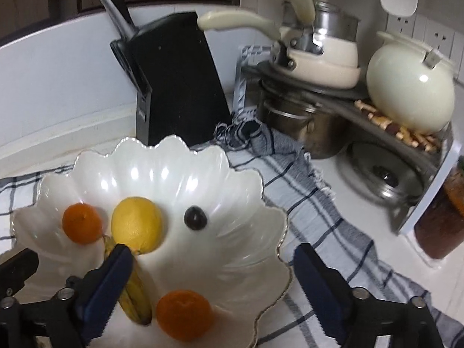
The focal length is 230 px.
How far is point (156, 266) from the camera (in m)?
0.229
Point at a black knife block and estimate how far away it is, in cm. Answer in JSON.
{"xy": [175, 81], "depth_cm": 31.1}
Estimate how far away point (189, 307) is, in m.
0.160
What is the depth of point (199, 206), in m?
0.280
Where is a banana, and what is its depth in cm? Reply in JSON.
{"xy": [132, 295], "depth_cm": 17.4}
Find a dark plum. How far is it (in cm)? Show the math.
Position in the image: (195, 218)
Edge pixels: (186, 209), (204, 227)
Size in the image = sqrt((204 - 186)**2 + (227 - 209)**2) = 25 px
Real size ~ 2.9 cm
Distance from the camera = focal length * real size / size in the image = 230 * 2.9 / 25 = 26.7 cm
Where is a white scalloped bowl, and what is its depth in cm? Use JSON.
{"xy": [149, 165], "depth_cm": 29.6}
